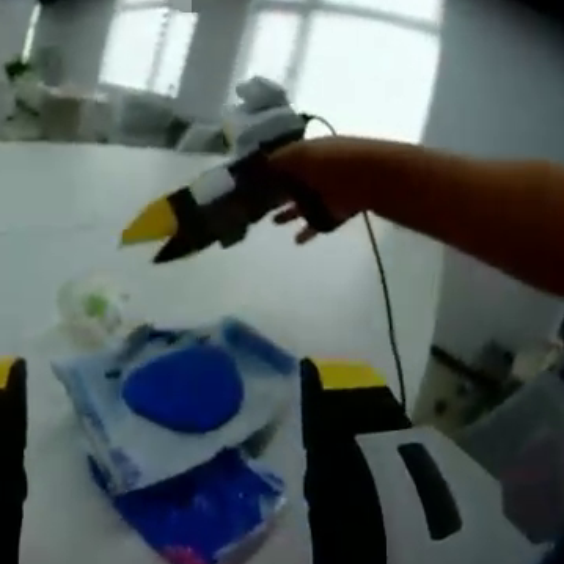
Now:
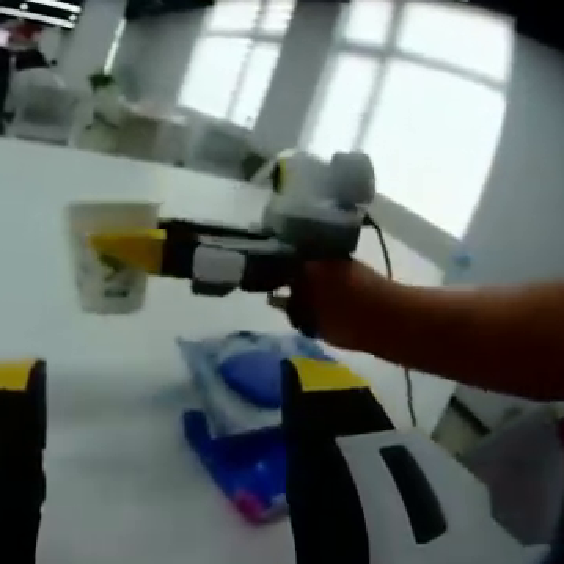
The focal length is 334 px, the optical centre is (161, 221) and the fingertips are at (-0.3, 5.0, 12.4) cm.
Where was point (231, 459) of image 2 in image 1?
[154, 508]
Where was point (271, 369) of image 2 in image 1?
[196, 379]
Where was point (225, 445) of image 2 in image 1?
[140, 496]
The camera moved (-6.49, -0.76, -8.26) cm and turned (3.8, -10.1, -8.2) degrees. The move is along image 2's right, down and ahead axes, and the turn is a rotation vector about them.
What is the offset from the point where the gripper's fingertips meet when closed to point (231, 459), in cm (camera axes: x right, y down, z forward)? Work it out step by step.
In image 1: (154, 508)
Lens distortion: too large to triangulate
Depth by eye ≈ 23.1 cm
Right of the camera ≈ 6.1 cm
Down from the camera ≈ 20.7 cm
Offset = (right, down, depth) - fingertips = (6.1, 20.7, 23.1) - (-0.3, 5.0, 12.4) = (6.4, 15.7, 10.7) cm
Between the fingers? no
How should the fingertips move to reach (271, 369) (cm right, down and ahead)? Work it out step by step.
In image 1: (196, 379)
Lens distortion: too large to triangulate
Depth by eye ≈ 31.0 cm
Right of the camera ≈ 11.5 cm
Down from the camera ≈ 15.5 cm
Offset = (right, down, depth) - fingertips = (11.5, 15.5, 31.0) - (-0.3, 5.0, 12.4) = (11.8, 10.5, 18.6) cm
Between the fingers? no
